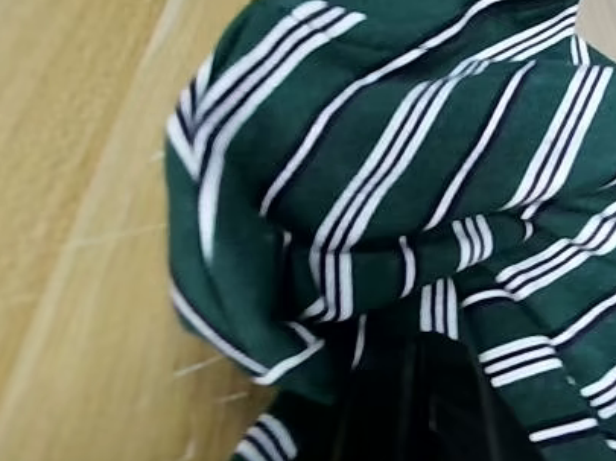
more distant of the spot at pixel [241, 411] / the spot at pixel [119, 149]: The spot at pixel [119, 149].
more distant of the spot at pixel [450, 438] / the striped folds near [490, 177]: The striped folds near [490, 177].
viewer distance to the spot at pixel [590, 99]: 11.1 cm.
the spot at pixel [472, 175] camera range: 10.7 cm.
